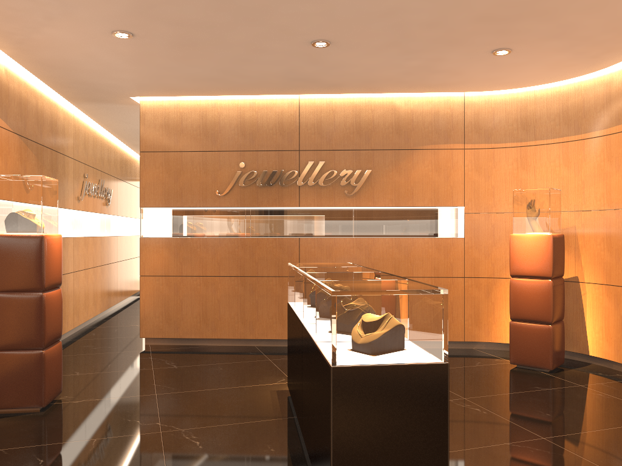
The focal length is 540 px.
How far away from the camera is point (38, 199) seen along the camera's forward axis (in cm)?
456

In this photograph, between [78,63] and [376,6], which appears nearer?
[376,6]

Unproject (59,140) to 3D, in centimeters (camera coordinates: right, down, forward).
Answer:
(-341, -125, 729)

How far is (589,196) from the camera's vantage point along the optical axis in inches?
244

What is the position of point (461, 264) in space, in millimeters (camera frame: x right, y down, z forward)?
(1955, 413, 6977)

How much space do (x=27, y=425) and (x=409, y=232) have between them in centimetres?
473

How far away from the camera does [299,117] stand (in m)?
7.10

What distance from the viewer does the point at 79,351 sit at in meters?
6.85

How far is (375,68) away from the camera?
19.4ft

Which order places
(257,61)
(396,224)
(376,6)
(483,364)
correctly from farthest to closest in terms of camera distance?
(396,224) > (483,364) > (257,61) > (376,6)

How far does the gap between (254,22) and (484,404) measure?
12.7 ft

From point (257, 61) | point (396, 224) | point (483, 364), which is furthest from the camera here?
point (396, 224)

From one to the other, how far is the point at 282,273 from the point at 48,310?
3.14 m

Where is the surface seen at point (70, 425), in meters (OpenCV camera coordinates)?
(-1.89, 1.51, 4.22)

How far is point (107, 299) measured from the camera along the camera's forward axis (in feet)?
32.6

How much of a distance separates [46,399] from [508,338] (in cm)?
527

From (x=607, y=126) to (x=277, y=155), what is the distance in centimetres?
391

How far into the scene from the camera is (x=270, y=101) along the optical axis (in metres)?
7.12

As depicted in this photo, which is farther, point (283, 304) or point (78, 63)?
point (283, 304)

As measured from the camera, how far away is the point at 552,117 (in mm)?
6548

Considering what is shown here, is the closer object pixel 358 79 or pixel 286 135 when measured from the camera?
pixel 358 79

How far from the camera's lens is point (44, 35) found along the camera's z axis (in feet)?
16.1

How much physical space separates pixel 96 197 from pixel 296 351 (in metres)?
6.25
